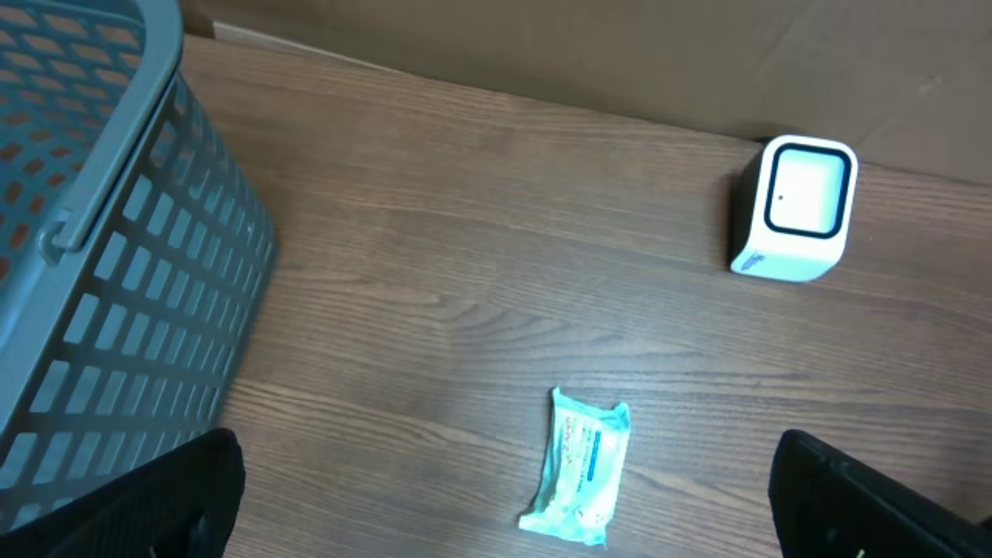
Operator: How far away is the packet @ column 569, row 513 from the hand's fingertips? Tell me briefly.
Robot: 378 mm in a straight line.
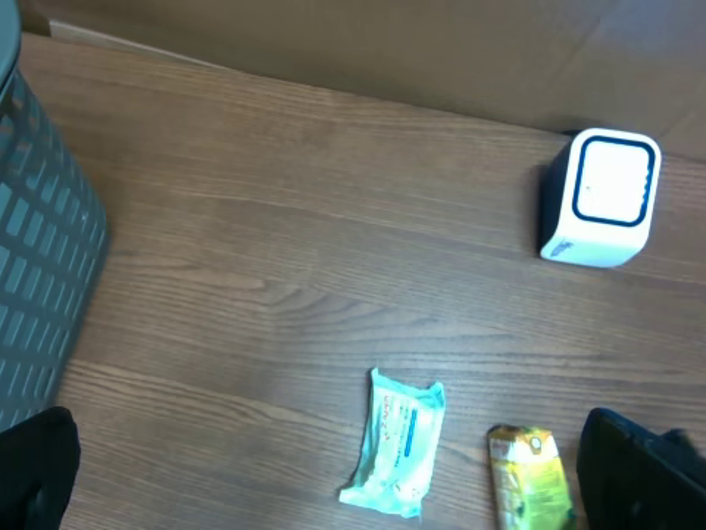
Operator: How far away is the packet @ column 387, row 488 from the hand's fingertips? Tell me briefly.
Robot: 378 mm in a straight line.
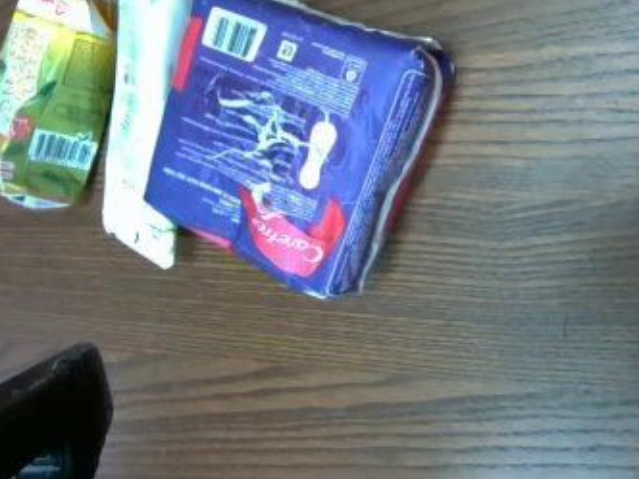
Operator: How far away is the packet @ column 51, row 95 from the hand's fingertips? Tell me briefly.
Robot: 344 mm in a straight line.
